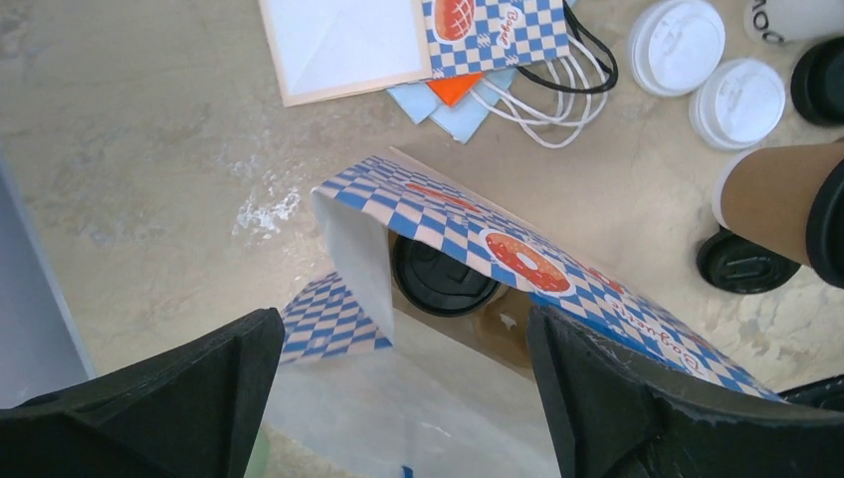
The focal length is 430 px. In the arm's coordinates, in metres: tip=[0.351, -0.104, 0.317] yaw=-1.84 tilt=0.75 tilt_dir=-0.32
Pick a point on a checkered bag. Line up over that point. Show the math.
Checkered bag: pixel (488, 34)
Spot straight below the gripper: (406, 244)
Gap right in the picture: about 0.076 m
Gap up in the picture: about 0.198 m
Picture right, in the arm's axes = (cos(yaw), sin(yaw)) = (cos(-1.84), sin(-1.84)) = (-0.266, -0.964)
Picture up, in the arm's axes = (-sin(yaw), cos(yaw)) = (0.964, -0.266)
Move = gap right * picture right + gap up * picture up = 0.076 * (-0.266, -0.964) + 0.198 * (0.964, -0.266) = (0.171, -0.126) m
New position = tip + move = (0.351, -0.104) + (0.171, -0.126) = (0.522, -0.230) m
Distance to move = sqrt(0.171^2 + (-0.126)^2) = 0.212 m
Lined up to begin with (within 0.02 m)? 0.212 >= 0.02, so no
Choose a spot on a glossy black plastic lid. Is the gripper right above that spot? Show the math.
Glossy black plastic lid: pixel (745, 269)
Spot straight below the gripper: (406, 244)
Gap right in the picture: about 0.346 m
Gap up in the picture: about -0.023 m
Picture right, in the arm's axes = (cos(yaw), sin(yaw)) = (cos(-1.84), sin(-1.84)) = (-0.266, -0.964)
Picture up, in the arm's axes = (-sin(yaw), cos(yaw)) = (0.964, -0.266)
Move = gap right * picture right + gap up * picture up = 0.346 * (-0.266, -0.964) + (-0.023) * (0.964, -0.266) = (-0.114, -0.327) m
New position = tip + move = (0.351, -0.104) + (-0.114, -0.327) = (0.237, -0.431) m
Distance to move = sqrt((-0.114)^2 + (-0.327)^2) = 0.346 m
Lined up (within 0.02 m)? 0.346 >= 0.02, so no
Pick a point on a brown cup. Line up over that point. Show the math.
Brown cup: pixel (777, 193)
Spot straight below the gripper: (406, 244)
Gap right in the picture: about 0.223 m
Gap up in the picture: about 0.047 m
Picture right, in the arm's axes = (cos(yaw), sin(yaw)) = (cos(-1.84), sin(-1.84)) = (-0.266, -0.964)
Picture up, in the arm's axes = (-sin(yaw), cos(yaw)) = (0.964, -0.266)
Move = gap right * picture right + gap up * picture up = 0.223 * (-0.266, -0.964) + 0.047 * (0.964, -0.266) = (-0.014, -0.227) m
New position = tip + move = (0.351, -0.104) + (-0.014, -0.227) = (0.337, -0.331) m
Distance to move = sqrt((-0.014)^2 + (-0.227)^2) = 0.227 m
Lined up to begin with (within 0.02 m)? 0.227 >= 0.02, so no
